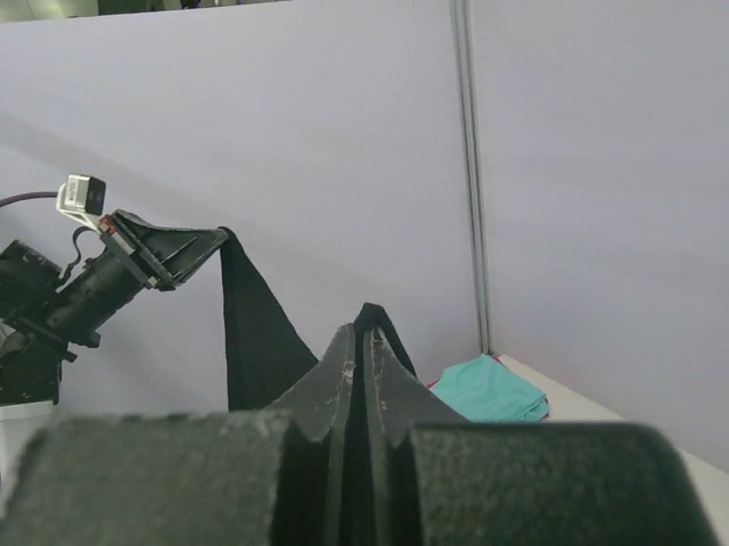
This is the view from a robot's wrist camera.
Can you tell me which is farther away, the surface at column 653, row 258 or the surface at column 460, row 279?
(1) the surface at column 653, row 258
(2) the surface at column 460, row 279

(2)

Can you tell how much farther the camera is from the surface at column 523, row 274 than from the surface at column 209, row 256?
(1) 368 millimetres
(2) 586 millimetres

(2)

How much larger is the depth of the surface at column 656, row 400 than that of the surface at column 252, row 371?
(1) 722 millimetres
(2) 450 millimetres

(2)

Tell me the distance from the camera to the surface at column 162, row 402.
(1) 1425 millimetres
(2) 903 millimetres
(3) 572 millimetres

(2)

